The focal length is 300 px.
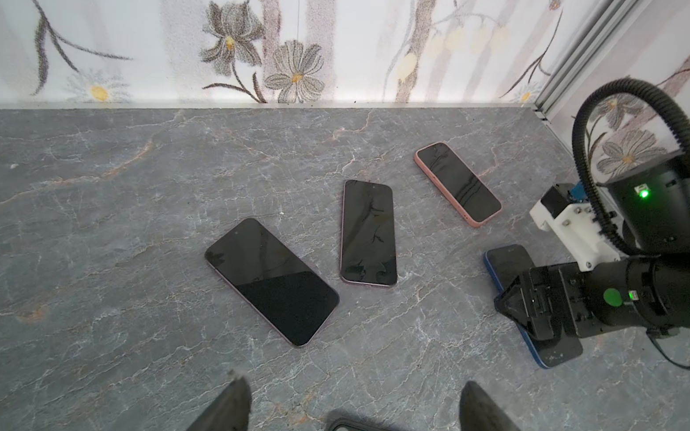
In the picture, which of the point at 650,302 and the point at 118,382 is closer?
the point at 650,302

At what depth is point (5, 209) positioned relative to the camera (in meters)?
0.318

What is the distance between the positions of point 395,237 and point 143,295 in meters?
0.290

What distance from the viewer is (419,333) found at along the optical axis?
0.329 meters

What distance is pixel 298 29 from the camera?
45.7 centimetres

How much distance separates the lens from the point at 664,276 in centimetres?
22.1

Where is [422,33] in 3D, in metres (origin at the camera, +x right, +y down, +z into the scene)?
(0.136, -0.293, 0.518)

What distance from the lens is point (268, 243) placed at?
344mm

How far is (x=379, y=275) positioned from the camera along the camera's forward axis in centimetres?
35.1

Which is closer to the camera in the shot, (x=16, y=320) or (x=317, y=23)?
(x=16, y=320)

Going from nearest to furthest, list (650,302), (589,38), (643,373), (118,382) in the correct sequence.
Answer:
(650,302)
(118,382)
(643,373)
(589,38)

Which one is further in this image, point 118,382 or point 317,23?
point 317,23

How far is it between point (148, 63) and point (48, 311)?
1.066ft

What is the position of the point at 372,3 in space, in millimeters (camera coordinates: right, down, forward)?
(43, -302, 459)

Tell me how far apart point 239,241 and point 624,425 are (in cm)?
47.3

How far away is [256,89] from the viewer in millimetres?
506

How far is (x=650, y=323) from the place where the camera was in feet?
0.777

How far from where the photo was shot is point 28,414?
0.234m

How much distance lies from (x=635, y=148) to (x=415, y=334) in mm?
594

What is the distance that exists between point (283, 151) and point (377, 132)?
167 millimetres

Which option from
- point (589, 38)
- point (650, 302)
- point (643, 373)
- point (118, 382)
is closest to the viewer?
point (650, 302)

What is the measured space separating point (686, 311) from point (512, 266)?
186 millimetres

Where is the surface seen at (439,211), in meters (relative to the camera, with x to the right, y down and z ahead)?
(0.142, -0.006, 0.438)
